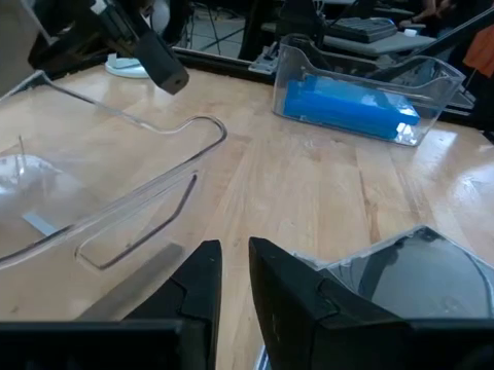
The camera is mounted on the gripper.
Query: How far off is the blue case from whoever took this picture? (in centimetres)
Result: 52.2 cm
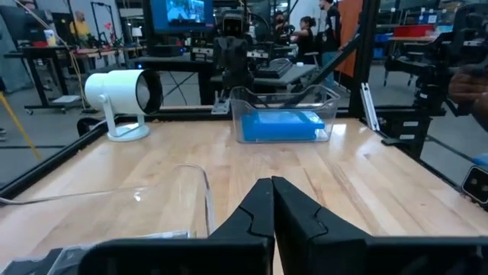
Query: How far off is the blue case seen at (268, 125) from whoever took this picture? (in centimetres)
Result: 60.1 cm
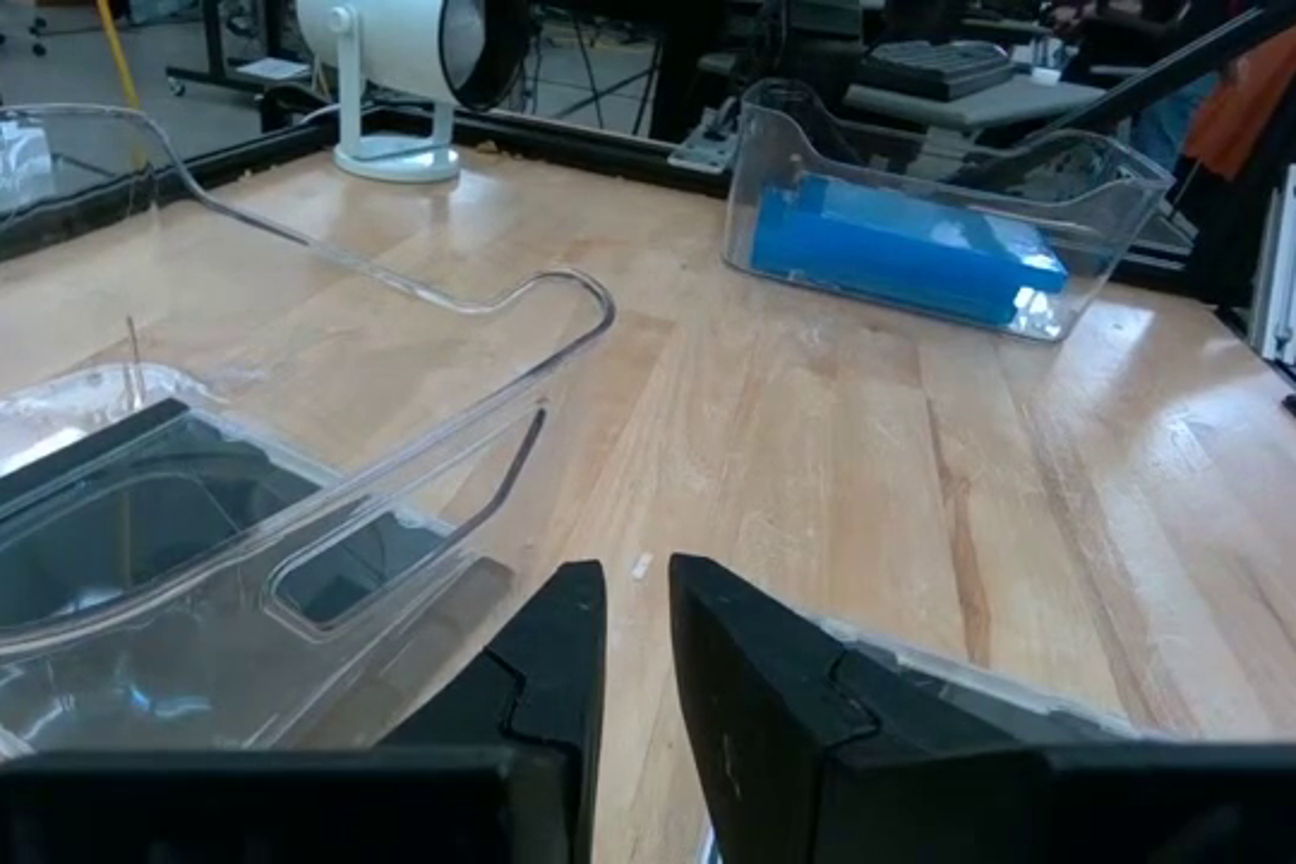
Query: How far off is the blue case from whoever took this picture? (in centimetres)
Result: 51.6 cm
